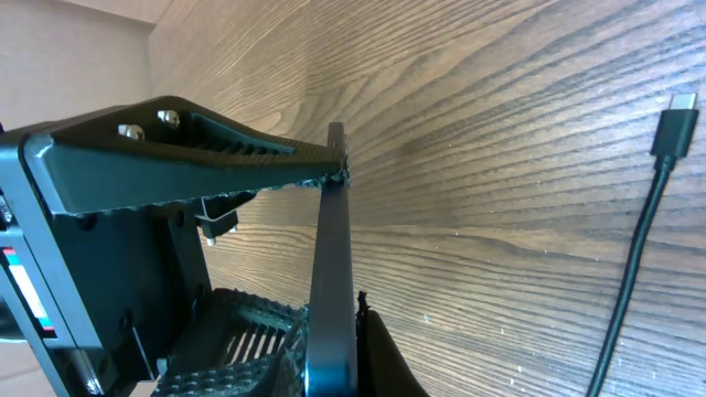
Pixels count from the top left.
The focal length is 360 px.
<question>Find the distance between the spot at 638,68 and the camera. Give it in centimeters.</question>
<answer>around 16.2 cm</answer>
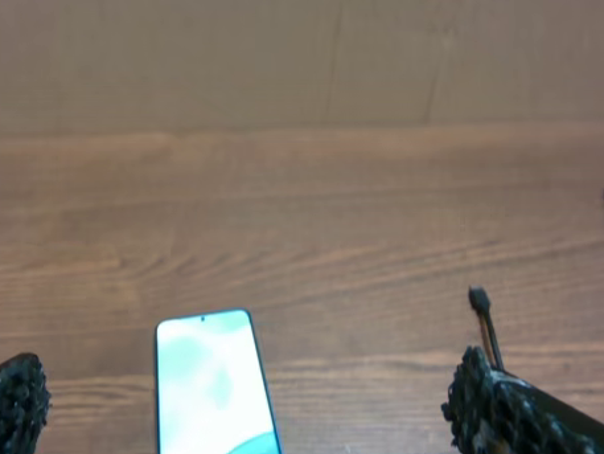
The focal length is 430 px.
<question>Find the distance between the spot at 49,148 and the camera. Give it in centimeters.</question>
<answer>around 52.5 cm</answer>
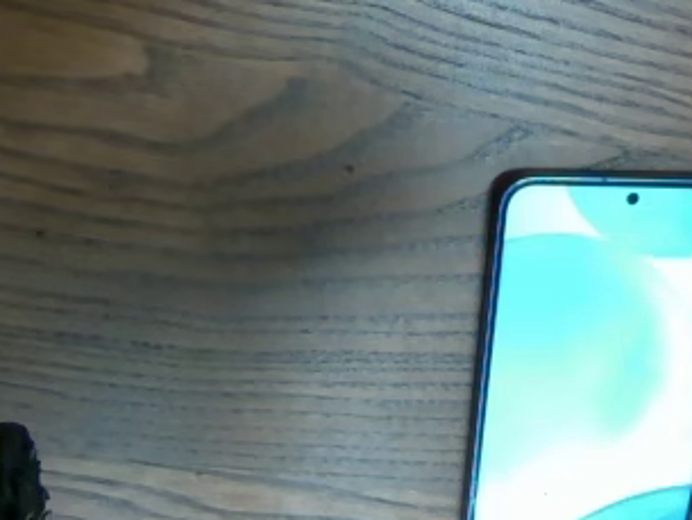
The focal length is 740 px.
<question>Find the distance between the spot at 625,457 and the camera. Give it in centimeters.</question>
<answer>around 22.8 cm</answer>
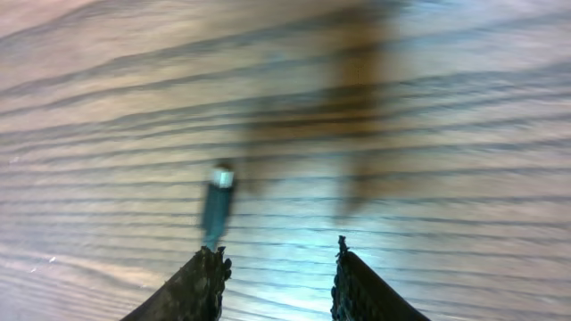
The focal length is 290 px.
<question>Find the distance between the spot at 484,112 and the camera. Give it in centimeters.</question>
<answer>around 8.7 cm</answer>
